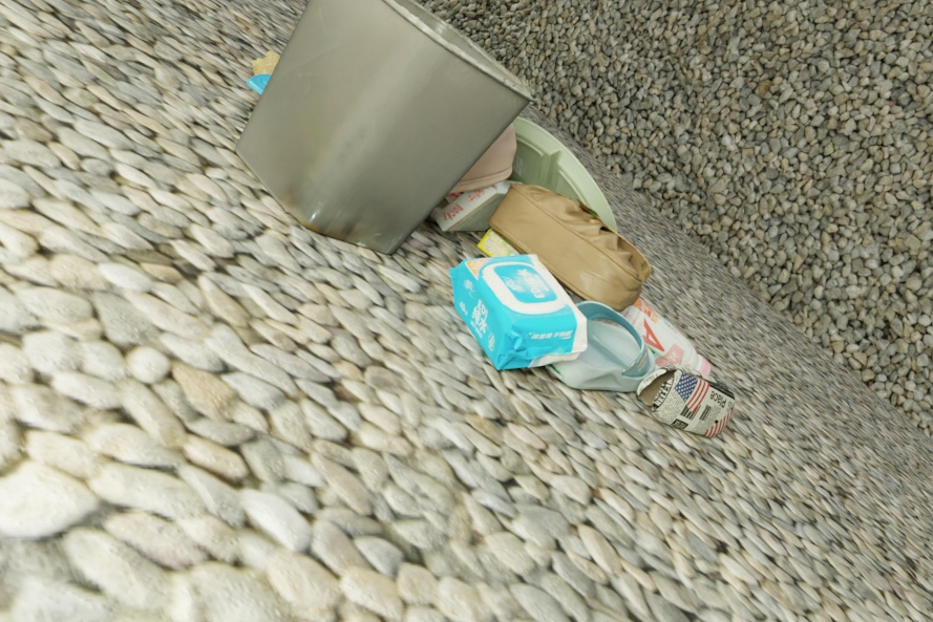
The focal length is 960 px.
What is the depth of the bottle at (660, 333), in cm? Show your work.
Endpoints: (637, 300), (709, 379)
Real size ≈ 14.1 cm
Size in pixels = √((709 - 637)² + (379 - 300)²) = 107 px
Distance from the camera = focal length · real size / size in pixels = 960 · 14.1 / 107 = 126.5 cm
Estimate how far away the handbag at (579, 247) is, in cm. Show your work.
Endpoints: (506, 192), (639, 296)
Real size ≈ 20.5 cm
Size in pixels = √((639 - 506)² + (296 - 192)²) = 169 px
Distance from the camera = focal length · real size / size in pixels = 960 · 20.5 / 169 = 116.4 cm
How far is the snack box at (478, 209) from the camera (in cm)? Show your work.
Endpoints: (432, 215), (507, 192)
Real size ≈ 10.1 cm
Size in pixels = √((507 - 432)² + (215 - 192)²) = 78 px
Distance from the camera = focal length · real size / size in pixels = 960 · 10.1 / 78 = 124.3 cm
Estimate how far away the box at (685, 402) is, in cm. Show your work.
Endpoints: (639, 384), (729, 419)
Real size ≈ 11.1 cm
Size in pixels = √((729 - 639)² + (419 - 384)²) = 97 px
Distance from the camera = focal length · real size / size in pixels = 960 · 11.1 / 97 = 109.9 cm
